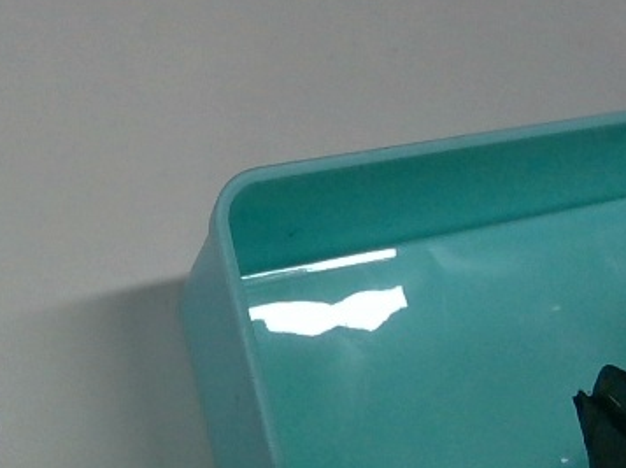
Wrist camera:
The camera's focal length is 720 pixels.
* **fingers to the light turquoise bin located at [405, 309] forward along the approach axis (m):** 0.175
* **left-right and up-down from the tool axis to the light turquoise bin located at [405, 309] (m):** right by 0.070; down by 0.107
